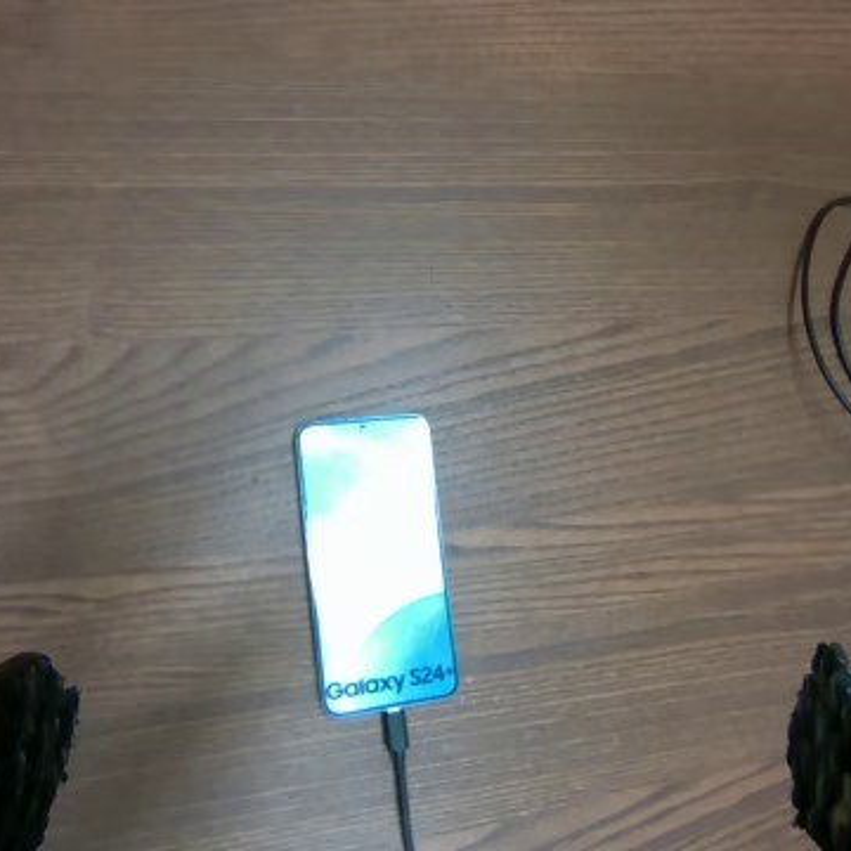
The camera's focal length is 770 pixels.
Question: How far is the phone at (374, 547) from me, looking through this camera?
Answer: 42.4 cm.

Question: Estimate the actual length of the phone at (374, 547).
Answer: 15.8 cm.

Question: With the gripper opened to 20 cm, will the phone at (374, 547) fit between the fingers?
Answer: Yep.

